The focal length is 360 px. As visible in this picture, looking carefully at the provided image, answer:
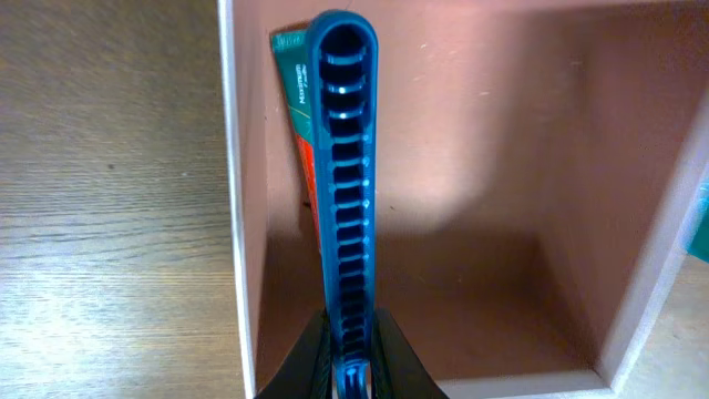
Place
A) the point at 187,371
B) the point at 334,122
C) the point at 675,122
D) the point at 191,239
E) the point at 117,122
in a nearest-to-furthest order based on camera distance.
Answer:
the point at 334,122
the point at 675,122
the point at 117,122
the point at 191,239
the point at 187,371

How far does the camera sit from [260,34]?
0.19 m

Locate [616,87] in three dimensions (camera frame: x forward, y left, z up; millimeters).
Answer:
(183, -134, 58)

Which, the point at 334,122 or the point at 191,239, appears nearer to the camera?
the point at 334,122

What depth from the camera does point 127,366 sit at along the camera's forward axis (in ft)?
0.86

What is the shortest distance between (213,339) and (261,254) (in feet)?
0.31

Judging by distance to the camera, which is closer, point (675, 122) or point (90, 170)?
point (675, 122)

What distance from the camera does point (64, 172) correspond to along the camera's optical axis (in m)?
0.21

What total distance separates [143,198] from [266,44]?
0.389ft

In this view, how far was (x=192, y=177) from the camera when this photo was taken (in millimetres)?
217

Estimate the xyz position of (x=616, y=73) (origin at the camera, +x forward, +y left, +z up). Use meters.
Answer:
(0.184, -0.135, 0.066)

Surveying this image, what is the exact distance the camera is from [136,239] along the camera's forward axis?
22.7 cm

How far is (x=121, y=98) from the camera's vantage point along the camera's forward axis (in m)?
0.20

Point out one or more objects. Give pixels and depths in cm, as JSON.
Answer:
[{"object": "toothpaste tube", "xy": [295, 90], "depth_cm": 19.5}]

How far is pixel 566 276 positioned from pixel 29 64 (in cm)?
32.4

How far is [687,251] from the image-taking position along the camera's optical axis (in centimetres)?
27.0

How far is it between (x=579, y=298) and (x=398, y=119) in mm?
150

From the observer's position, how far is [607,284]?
0.19 m
